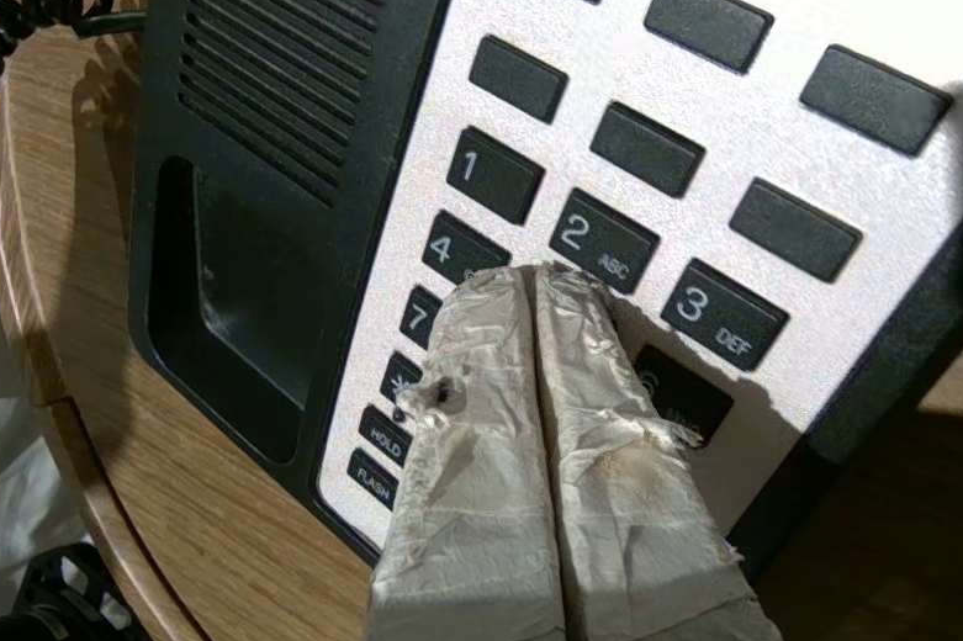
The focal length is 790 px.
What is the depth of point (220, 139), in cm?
15.4
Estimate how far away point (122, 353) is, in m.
0.250
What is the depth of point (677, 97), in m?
0.101
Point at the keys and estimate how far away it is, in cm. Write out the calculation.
Position in the image: (604, 236)
Endpoints: (560, 219), (645, 267)
Size in pixels = √((645 - 560)² + (267 - 219)²) = 98 px
True size ≈ 1.4 cm
Depth = focal length · true size / size in pixels = 790 · 1.4 / 98 = 11.3 cm
